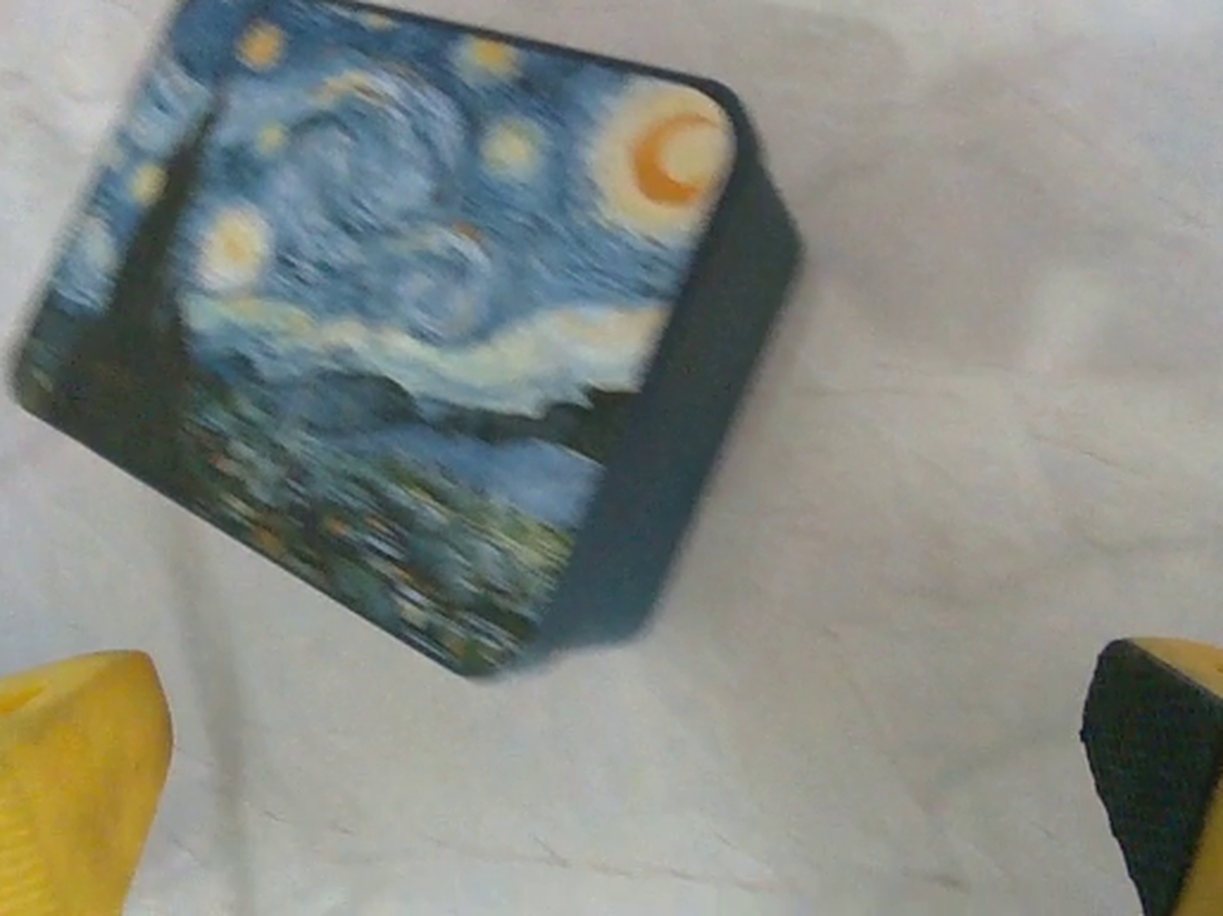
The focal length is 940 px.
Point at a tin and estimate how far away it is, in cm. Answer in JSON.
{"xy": [422, 372], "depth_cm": 19.9}
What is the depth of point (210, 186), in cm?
23.7
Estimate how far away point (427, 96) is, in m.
0.216
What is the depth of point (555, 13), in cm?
30.3
